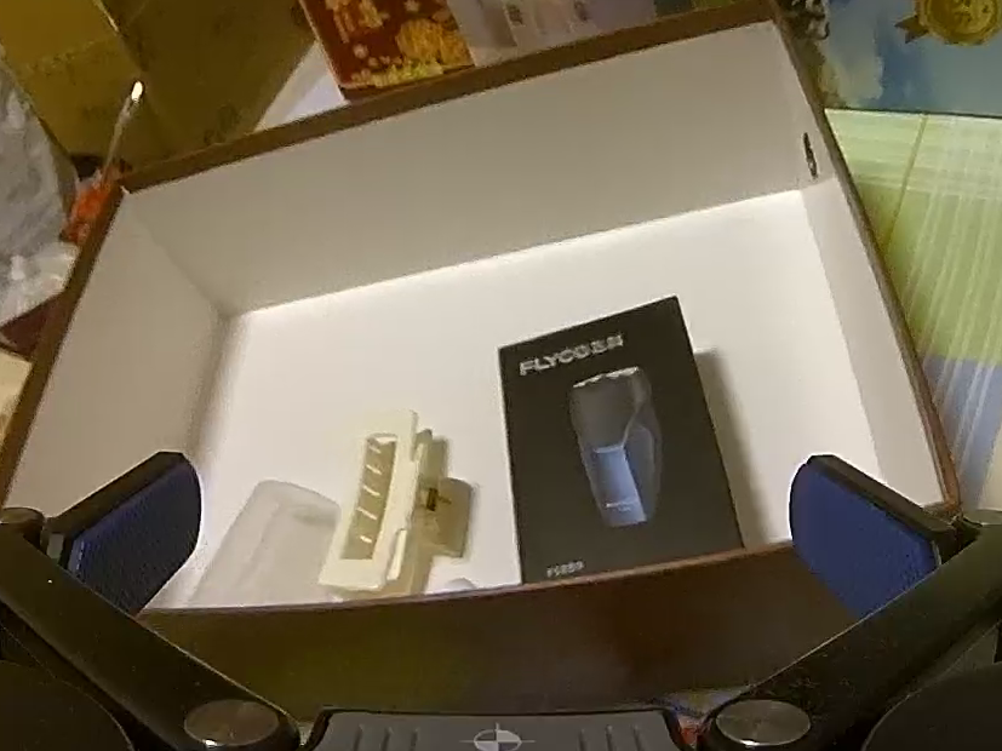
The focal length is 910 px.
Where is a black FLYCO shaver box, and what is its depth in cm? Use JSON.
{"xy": [608, 431], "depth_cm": 33.2}
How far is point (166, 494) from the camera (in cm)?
11.5
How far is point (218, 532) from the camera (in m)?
0.411
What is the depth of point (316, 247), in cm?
47.6
